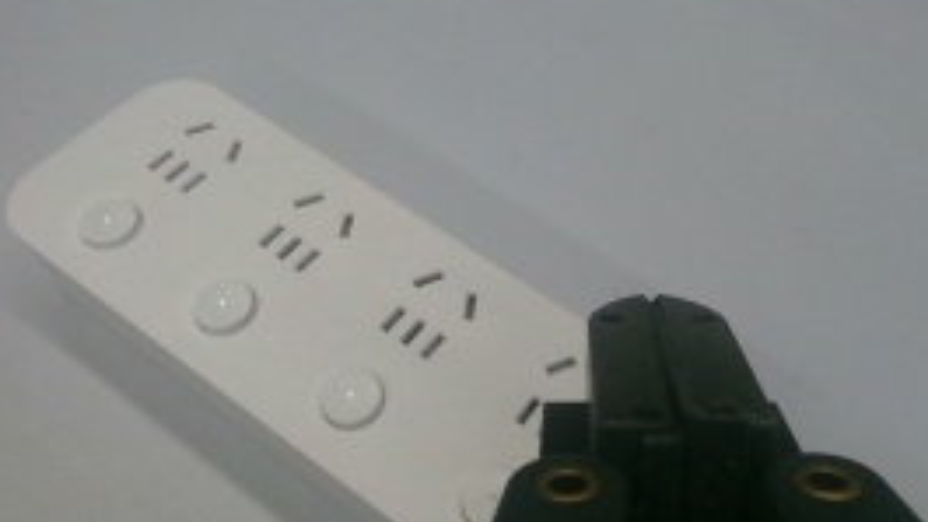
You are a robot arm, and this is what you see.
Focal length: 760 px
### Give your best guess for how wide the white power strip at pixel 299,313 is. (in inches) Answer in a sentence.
From the image, the width of the white power strip at pixel 299,313 is estimated at 2.6 inches.

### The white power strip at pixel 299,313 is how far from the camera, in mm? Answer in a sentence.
Along the camera's viewing axis, the white power strip at pixel 299,313 is 194 millimetres out.

